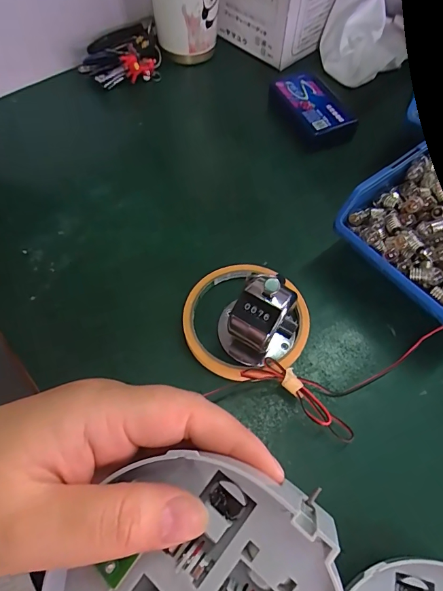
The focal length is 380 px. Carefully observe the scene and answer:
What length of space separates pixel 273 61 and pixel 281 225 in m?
0.242

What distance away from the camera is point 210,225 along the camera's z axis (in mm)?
324

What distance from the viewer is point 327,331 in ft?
0.923

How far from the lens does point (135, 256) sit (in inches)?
12.25

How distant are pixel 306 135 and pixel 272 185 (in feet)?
0.218

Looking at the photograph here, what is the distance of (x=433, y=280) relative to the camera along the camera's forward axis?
248 millimetres

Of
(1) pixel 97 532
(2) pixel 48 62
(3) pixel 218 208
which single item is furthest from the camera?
(2) pixel 48 62

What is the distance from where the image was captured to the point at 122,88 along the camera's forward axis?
41.9 cm

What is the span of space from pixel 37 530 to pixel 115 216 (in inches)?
9.99

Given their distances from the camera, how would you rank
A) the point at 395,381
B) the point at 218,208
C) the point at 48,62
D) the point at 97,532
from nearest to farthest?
the point at 97,532
the point at 395,381
the point at 218,208
the point at 48,62

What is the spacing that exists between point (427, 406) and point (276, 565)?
169 millimetres

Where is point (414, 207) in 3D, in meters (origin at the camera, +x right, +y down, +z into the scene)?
(0.134, -0.061, 0.265)

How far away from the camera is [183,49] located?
0.441 metres

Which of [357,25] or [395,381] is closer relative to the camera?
[395,381]

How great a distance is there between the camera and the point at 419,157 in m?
0.284

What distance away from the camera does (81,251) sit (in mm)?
310

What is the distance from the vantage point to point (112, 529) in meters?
0.121

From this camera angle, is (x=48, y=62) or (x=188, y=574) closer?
(x=188, y=574)

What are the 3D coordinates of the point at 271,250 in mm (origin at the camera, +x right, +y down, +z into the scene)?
(40, -36, 306)

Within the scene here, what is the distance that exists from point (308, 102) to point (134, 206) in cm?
20.2

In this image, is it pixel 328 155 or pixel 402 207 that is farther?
pixel 328 155

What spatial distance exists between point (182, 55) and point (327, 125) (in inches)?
7.60

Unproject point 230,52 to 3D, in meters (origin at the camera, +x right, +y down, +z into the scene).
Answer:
(0.011, -0.293, 0.462)
